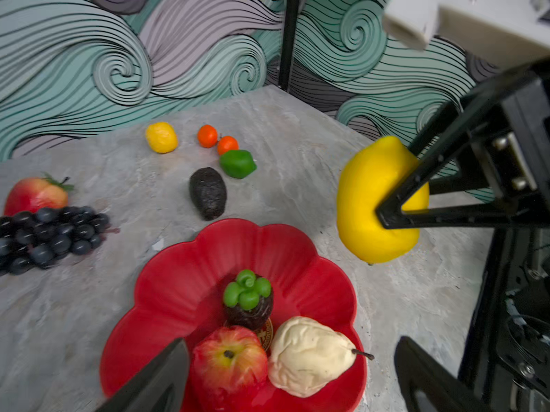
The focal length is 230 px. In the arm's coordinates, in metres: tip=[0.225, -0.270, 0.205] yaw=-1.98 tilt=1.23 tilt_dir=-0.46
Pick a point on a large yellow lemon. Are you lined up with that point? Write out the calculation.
Large yellow lemon: at (369, 200)
Going straight down, the gripper lands at: (260, 410)
Gap right in the image ≈ 0.054 m
Gap up in the image ≈ 0.083 m
Image right, in the arm's axes = (cos(yaw), sin(yaw)) = (cos(-1.98), sin(-1.98)) = (-0.398, -0.917)
Image up, in the arm's axes = (-sin(yaw), cos(yaw)) = (0.917, -0.398)
Move = gap right * image right + gap up * image up = 0.054 * (-0.398, -0.917) + 0.083 * (0.917, -0.398) = (0.055, -0.083) m
Target = tip + move = (0.225, -0.270) + (0.055, -0.083) = (0.280, -0.353) m
Distance to move = sqrt(0.055^2 + (-0.083)^2) = 0.100 m
Lined up (within 0.02 m)? 0.100 >= 0.02, so no
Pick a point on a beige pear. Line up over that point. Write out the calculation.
Beige pear: at (308, 355)
Going straight down, the gripper lands at: (260, 410)
Gap right in the image ≈ 0.038 m
Gap up in the image ≈ 0.031 m
Image right, in the arm's axes = (cos(yaw), sin(yaw)) = (cos(-1.98), sin(-1.98)) = (-0.398, -0.917)
Image up, in the arm's axes = (-sin(yaw), cos(yaw)) = (0.917, -0.398)
Move = gap right * image right + gap up * image up = 0.038 * (-0.398, -0.917) + 0.031 * (0.917, -0.398) = (0.013, -0.047) m
Target = tip + move = (0.225, -0.270) + (0.013, -0.047) = (0.238, -0.317) m
Distance to move = sqrt(0.013^2 + (-0.047)^2) = 0.049 m
Lined up to begin with (within 0.02 m)? 0.049 >= 0.02, so no
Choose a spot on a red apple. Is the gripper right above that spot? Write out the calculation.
Red apple: at (229, 362)
Going straight down, the gripper lands at: (260, 410)
Gap right in the image ≈ -0.032 m
Gap up in the image ≈ 0.024 m
Image right, in the arm's axes = (cos(yaw), sin(yaw)) = (cos(-1.98), sin(-1.98)) = (-0.398, -0.917)
Image up, in the arm's axes = (-sin(yaw), cos(yaw)) = (0.917, -0.398)
Move = gap right * image right + gap up * image up = -0.032 * (-0.398, -0.917) + 0.024 * (0.917, -0.398) = (0.035, 0.020) m
Target = tip + move = (0.225, -0.270) + (0.035, 0.020) = (0.260, -0.250) m
Distance to move = sqrt(0.035^2 + 0.020^2) = 0.040 m
Lined up (within 0.02 m)? 0.040 >= 0.02, so no
